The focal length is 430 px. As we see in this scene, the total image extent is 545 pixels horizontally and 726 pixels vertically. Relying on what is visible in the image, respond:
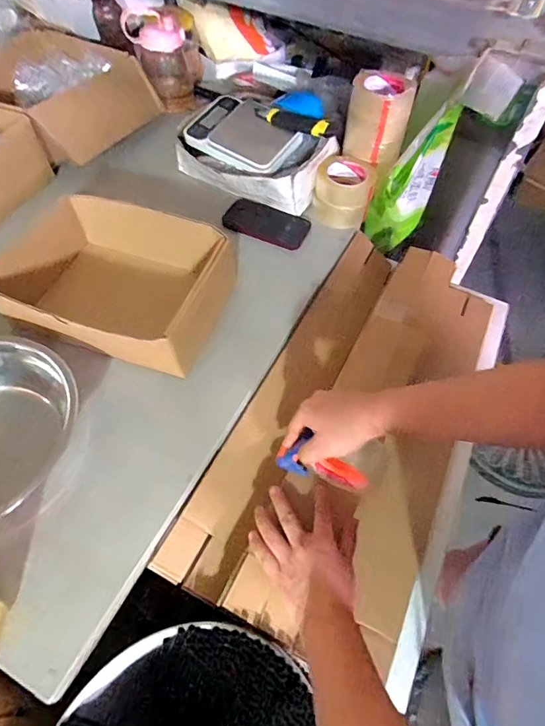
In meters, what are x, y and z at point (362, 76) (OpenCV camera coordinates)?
(0.169, -0.535, 0.742)

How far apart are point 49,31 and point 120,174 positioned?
50.5 centimetres

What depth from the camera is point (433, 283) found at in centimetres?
80.4

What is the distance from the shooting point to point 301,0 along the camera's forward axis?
2.311 feet

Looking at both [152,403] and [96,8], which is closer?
[152,403]

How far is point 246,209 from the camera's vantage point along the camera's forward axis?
0.816 metres

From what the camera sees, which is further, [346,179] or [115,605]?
[346,179]

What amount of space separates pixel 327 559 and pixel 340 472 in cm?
9.5

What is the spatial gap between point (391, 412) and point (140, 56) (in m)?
1.088

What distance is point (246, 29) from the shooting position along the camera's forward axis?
3.497ft

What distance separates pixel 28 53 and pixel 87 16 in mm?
189

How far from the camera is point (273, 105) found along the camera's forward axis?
80.2 cm

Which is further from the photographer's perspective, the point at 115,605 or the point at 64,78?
the point at 64,78

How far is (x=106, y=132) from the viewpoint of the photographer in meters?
0.876

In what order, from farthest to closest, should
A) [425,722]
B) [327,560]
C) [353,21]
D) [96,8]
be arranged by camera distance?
1. [96,8]
2. [353,21]
3. [425,722]
4. [327,560]

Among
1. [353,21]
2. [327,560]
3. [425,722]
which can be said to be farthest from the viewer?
[353,21]

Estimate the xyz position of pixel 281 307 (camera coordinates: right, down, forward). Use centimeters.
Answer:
(1.9, -9.9, 71.9)

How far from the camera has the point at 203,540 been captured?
1.842 feet

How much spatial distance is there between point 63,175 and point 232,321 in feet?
1.648

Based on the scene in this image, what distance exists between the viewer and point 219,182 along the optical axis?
809mm

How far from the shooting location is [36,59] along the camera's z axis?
3.272 feet

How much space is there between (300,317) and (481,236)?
0.476 m

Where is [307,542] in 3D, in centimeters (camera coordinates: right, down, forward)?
(4.3, 20.4, 50.6)
